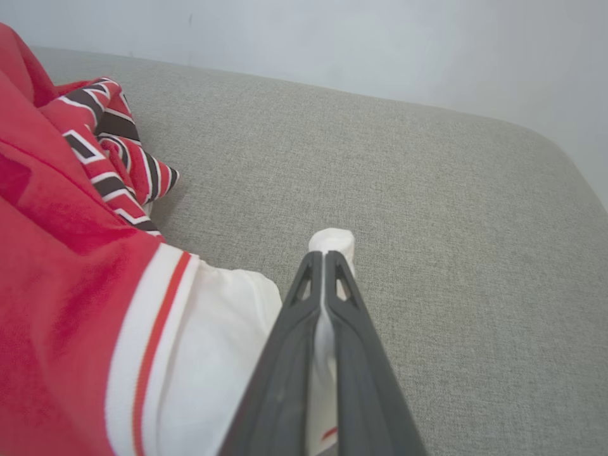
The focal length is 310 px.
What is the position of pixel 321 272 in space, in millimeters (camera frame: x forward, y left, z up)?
(89, -5, -13)

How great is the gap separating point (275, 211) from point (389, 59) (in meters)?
0.39

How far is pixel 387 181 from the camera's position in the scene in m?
0.24

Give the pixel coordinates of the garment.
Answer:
(25, 285)

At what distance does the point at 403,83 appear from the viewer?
48.4 cm

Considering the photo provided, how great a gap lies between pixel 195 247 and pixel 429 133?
0.801 feet

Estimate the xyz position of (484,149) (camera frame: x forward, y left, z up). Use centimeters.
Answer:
(29.3, -18.1, 7.8)

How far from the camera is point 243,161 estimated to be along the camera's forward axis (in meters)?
0.24

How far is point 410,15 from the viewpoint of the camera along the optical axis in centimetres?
41.7

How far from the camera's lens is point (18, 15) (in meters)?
0.51

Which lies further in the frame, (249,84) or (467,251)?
(249,84)

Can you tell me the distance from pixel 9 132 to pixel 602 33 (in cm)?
63.9

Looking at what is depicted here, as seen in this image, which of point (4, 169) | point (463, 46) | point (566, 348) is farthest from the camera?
point (463, 46)

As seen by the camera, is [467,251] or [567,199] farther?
[567,199]

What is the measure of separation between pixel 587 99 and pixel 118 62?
66.4 cm

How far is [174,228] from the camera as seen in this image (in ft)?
0.63

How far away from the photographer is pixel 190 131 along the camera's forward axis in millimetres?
256

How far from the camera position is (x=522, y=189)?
25.7cm
